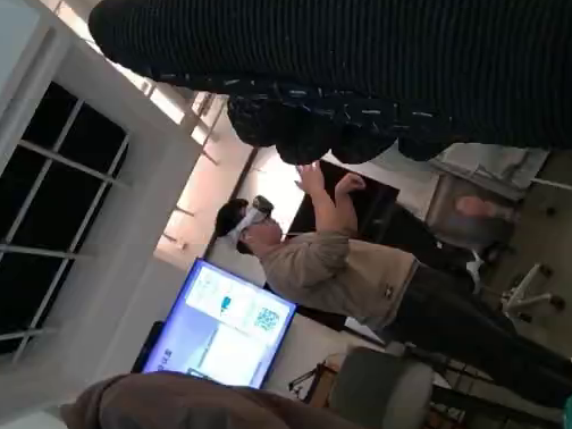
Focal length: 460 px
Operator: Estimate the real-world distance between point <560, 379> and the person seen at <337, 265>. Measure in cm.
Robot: Best guess: 72.8 cm.
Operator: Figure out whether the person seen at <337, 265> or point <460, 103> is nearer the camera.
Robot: Pretty sure it's point <460, 103>.
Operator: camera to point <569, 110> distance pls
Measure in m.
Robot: 0.058 m from the camera.
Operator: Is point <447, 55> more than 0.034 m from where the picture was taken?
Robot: Yes
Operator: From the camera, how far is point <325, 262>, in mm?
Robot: Around 1344 mm.
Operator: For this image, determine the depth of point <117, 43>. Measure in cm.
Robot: Depth: 8.8 cm.
